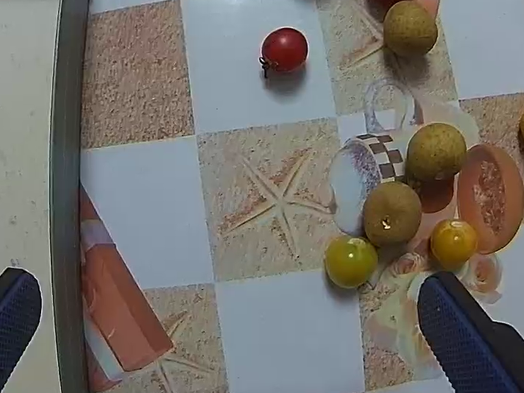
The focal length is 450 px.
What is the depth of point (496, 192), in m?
0.19
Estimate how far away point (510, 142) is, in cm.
19.7
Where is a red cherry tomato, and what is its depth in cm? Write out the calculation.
Location: (285, 49)
Opposite edges: (260, 54), (306, 46)
Apparent span = √((306 - 260)² + (54 - 46)²) = 47 px
True span ≈ 2.0 cm
Distance = focal length × true span / apparent span = 450 × 2.0 / 47 = 19.1 cm
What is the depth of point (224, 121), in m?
0.20
